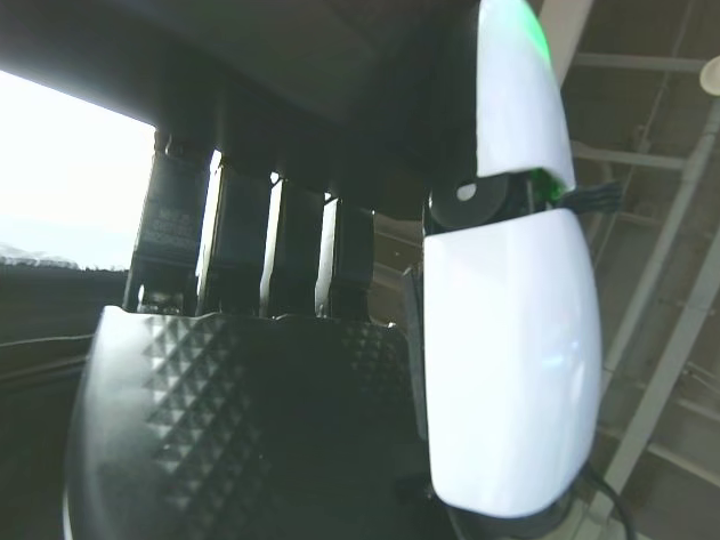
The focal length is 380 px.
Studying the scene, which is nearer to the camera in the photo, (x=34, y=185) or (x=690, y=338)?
(x=34, y=185)

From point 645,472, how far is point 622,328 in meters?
0.88

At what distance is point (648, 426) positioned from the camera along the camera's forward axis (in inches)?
77.10

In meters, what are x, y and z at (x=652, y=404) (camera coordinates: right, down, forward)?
(1.601, 0.734, 1.947)

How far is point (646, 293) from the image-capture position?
193.1 centimetres

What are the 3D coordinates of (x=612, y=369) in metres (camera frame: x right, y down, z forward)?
(1.419, 0.556, 2.039)

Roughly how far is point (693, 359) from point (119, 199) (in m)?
2.59

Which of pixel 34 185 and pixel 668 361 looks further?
pixel 668 361

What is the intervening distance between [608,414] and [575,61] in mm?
1945

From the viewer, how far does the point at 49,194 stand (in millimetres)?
344

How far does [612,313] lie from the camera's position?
208.3cm

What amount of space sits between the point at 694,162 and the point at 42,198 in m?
2.37

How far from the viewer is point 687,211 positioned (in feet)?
5.86

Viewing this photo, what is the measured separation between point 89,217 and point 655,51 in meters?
2.36

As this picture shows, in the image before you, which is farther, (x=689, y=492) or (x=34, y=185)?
(x=689, y=492)

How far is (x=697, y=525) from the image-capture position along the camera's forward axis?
1.91 metres

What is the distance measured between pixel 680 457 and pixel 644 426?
0.28m

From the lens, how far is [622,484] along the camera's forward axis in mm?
2016

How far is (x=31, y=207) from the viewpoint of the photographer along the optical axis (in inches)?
13.37

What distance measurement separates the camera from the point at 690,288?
1893 mm

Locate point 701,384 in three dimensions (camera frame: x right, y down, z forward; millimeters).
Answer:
(1851, 614, 1910)
